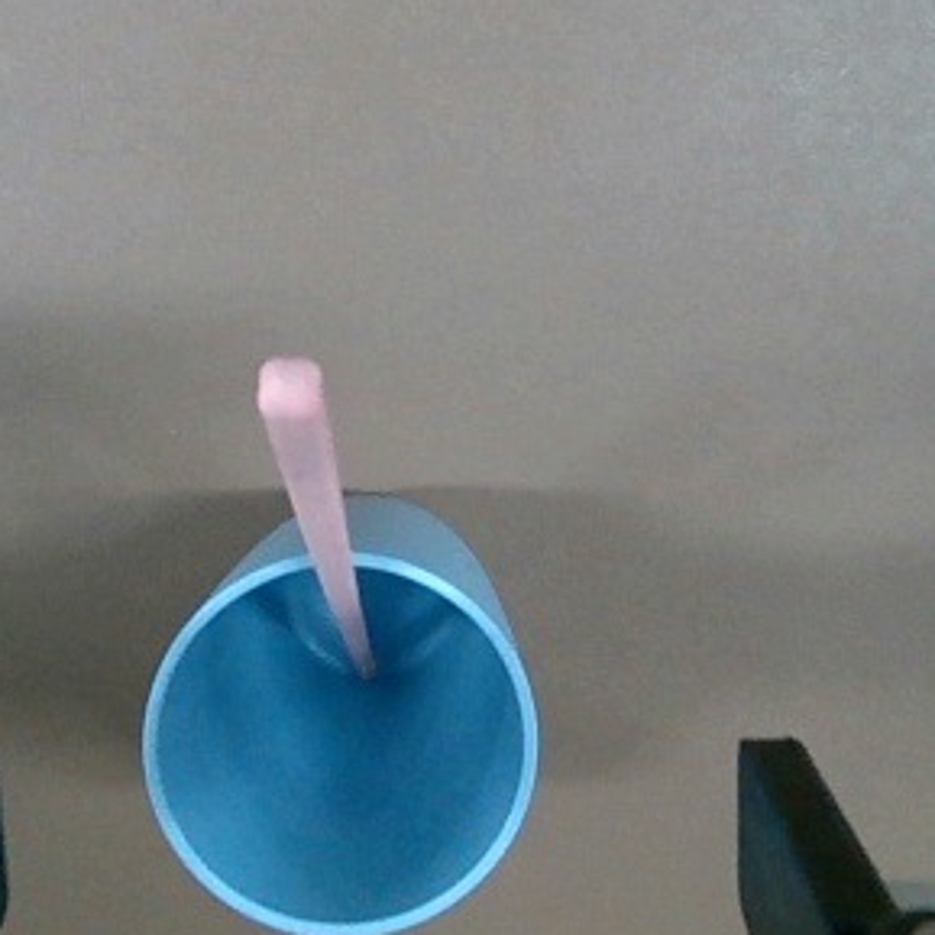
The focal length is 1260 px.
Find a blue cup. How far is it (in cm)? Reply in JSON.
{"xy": [341, 803], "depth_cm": 29.7}
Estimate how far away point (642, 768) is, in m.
0.353
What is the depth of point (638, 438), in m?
0.344
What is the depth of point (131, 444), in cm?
34.4
